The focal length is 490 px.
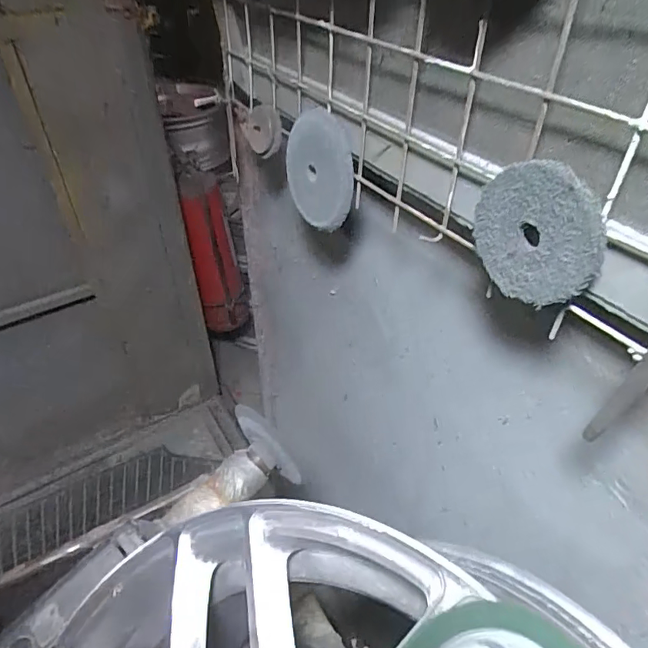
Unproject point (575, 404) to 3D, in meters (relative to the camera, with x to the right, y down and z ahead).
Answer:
(0.200, 0.064, 0.393)

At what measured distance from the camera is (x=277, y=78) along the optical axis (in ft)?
1.725

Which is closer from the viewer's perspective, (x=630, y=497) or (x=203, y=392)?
(x=630, y=497)

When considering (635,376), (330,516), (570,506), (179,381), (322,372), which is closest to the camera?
(635,376)

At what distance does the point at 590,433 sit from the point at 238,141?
0.539 m

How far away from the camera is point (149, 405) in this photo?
4.880 ft

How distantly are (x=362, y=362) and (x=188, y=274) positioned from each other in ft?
2.531

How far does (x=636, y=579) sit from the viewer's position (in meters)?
0.396

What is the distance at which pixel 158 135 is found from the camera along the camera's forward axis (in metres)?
1.119

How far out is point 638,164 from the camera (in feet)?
0.839

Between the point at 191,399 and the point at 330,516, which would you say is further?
the point at 191,399

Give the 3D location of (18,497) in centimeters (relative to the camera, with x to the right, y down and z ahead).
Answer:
(-83.4, 47.5, 135.1)

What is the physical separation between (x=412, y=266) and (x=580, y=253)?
229 mm

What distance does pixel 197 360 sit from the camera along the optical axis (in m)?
1.458

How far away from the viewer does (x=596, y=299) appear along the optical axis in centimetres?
29.6

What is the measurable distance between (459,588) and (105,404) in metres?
1.380

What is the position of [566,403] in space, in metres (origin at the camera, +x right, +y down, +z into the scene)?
(0.197, 0.065, 0.401)

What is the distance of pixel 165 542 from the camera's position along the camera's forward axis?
39.1cm

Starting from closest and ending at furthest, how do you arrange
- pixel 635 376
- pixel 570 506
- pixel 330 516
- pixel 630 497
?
pixel 635 376, pixel 330 516, pixel 630 497, pixel 570 506

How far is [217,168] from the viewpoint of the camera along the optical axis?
1.855 meters

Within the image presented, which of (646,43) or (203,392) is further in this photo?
(203,392)

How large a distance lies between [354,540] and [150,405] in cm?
130.2

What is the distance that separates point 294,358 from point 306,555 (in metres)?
0.506
